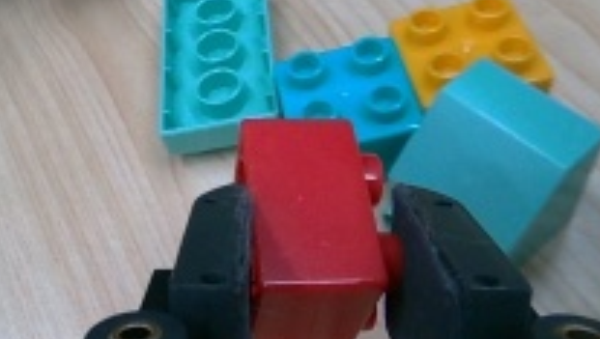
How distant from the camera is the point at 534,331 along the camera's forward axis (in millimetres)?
71

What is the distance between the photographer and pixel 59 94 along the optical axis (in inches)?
7.81

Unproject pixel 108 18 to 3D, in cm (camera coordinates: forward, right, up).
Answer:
(21.7, -6.6, 5.1)

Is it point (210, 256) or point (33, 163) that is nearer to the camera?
point (210, 256)

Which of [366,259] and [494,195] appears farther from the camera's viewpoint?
[494,195]

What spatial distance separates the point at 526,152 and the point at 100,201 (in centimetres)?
10.9

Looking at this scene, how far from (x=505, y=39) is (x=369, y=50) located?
0.03 metres

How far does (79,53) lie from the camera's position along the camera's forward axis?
0.685ft

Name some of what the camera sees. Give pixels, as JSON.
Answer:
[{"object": "small red plastic brick", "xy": [314, 241]}]

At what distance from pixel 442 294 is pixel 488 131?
60 millimetres

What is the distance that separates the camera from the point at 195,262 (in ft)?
0.26

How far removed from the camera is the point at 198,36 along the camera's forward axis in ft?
0.63

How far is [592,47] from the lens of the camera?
0.588ft

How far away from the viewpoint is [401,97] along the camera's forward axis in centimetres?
14.7

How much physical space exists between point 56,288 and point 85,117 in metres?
0.06

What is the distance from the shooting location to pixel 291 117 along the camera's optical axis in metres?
0.15

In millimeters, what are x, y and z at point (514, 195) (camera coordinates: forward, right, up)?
(126, 42, -5)

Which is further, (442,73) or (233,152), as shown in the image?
(233,152)
